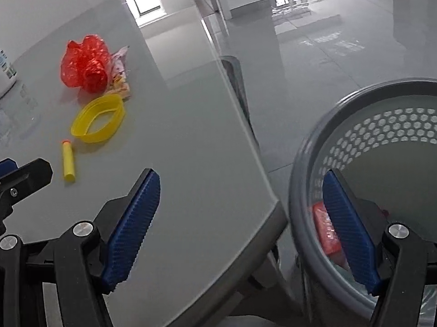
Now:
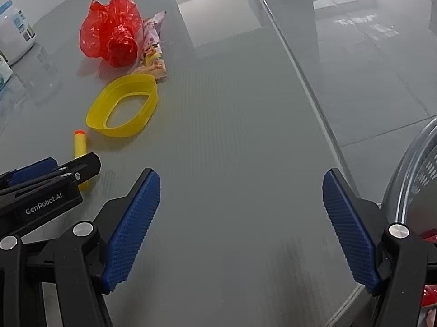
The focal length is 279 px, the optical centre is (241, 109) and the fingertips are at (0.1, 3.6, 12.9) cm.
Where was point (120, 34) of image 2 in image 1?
[93, 65]
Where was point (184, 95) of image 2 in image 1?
[145, 108]
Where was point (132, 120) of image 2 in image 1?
[105, 126]
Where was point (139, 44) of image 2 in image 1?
[109, 74]
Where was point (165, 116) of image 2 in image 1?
[131, 126]
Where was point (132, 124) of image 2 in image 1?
[105, 130]
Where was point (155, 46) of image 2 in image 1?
[121, 74]
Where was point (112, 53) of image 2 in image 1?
[88, 81]
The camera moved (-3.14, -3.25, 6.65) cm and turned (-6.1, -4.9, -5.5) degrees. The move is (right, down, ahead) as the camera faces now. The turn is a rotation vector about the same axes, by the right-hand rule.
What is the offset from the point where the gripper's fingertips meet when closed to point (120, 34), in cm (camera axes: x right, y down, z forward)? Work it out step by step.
Same point in image 1: (93, 65)
Lens distortion: too large to triangulate
Depth: about 28.2 cm
Right of the camera: about -13.5 cm
Down from the camera: about -8.4 cm
Offset = (right, down, depth) - fingertips = (-13.5, -8.4, 28.2) - (0.1, 3.6, 12.9) = (-13.6, -12.0, 15.3) cm
Would closing now pinch that exact spot? no
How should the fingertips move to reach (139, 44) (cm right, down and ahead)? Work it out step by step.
Same point in image 1: (109, 74)
Lens distortion: too large to triangulate
Depth: about 33.0 cm
Right of the camera: about -12.9 cm
Down from the camera: about -8.2 cm
Offset = (right, down, depth) - fingertips = (-12.9, -8.2, 33.0) - (0.1, 3.6, 12.9) = (-13.0, -11.8, 20.1) cm
Would closing now pinch that exact spot? no
